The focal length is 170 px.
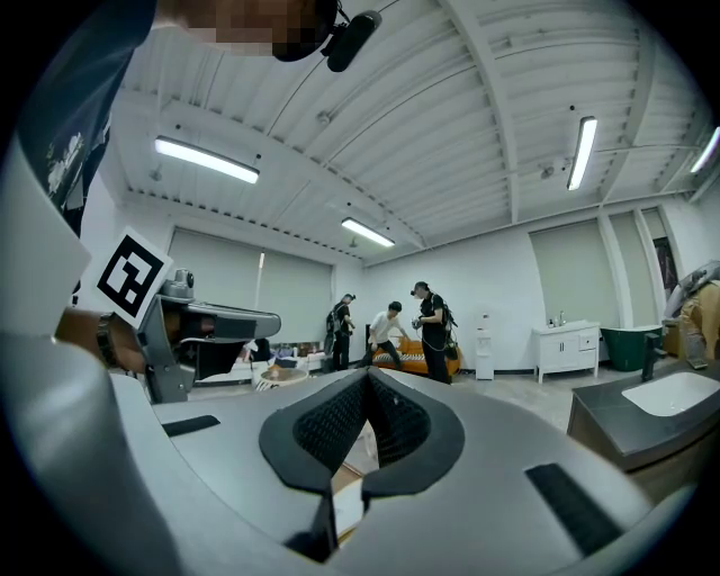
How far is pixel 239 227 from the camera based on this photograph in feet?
8.33

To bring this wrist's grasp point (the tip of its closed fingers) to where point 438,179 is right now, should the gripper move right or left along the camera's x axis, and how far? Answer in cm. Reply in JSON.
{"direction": "right", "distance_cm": 89.6}

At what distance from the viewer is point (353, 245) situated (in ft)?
10.07

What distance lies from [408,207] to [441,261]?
4.759 ft

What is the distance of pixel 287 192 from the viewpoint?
2.08 meters

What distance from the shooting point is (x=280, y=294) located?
3.27 metres

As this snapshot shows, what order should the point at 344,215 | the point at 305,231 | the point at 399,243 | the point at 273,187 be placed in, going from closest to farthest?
the point at 273,187, the point at 344,215, the point at 305,231, the point at 399,243

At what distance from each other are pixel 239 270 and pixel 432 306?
132.53 inches

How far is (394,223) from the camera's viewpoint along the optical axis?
2.75 metres

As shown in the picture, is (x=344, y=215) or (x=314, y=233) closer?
(x=344, y=215)

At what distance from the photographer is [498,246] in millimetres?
2676

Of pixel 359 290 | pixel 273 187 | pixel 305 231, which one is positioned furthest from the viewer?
pixel 359 290

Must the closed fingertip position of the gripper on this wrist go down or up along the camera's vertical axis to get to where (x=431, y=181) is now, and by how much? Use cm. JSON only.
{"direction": "up", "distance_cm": 143.9}

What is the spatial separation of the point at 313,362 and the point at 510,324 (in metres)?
3.84

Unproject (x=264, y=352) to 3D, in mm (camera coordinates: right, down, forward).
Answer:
(-1836, 1159, 2598)

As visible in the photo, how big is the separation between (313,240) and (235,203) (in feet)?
5.65

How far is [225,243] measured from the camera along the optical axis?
2586mm

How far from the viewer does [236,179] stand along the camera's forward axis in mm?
1672

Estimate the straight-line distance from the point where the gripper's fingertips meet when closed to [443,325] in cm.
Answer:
212.7

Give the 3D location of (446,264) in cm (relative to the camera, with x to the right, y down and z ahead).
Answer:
(157.9, -45.0, 333.7)

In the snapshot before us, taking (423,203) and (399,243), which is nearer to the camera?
(423,203)

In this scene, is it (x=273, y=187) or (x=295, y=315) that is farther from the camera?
(x=295, y=315)

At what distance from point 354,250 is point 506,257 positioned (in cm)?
329.3

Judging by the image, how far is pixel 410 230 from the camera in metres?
3.14

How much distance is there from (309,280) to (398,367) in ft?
8.68

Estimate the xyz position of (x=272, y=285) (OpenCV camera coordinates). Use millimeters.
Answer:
(-1967, -30, 3180)

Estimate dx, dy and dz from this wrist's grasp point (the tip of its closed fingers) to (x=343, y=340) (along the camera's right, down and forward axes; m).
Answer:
(-0.503, 1.001, 3.122)
